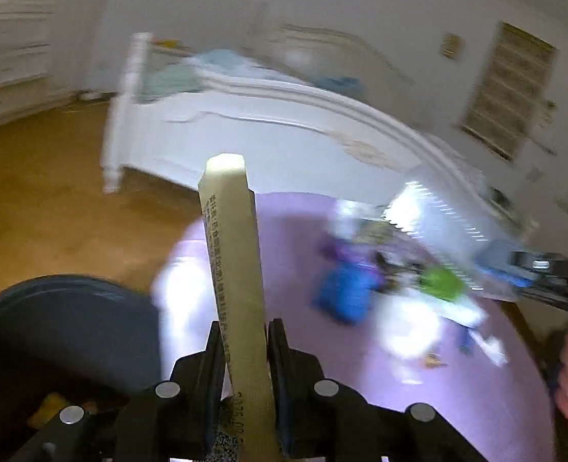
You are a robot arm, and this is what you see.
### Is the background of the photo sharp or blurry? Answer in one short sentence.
The background is blurry.

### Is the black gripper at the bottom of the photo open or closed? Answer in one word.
Closed

### I'd like the distance from the camera to the surface at (336, 148). (in centimeters) Just the number.
113

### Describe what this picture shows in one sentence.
A black gripper with a long beige strip at its fingers is in front of a pale purple surface cluttered with colourful items, with a white curved frame behind.

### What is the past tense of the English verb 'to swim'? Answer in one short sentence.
The past tense of 'swim' is 'swam'.

### I need the actual distance from the surface at (238, 2) to the lilac table seen at (458, 412), not the on-screen one. (in centimeters) Just the number.
338

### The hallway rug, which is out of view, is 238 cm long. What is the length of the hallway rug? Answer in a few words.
238 cm

### Looking at this photo, what's the depth of the lilac table seen at (458, 412)? (in centimeters) Just the number.
24

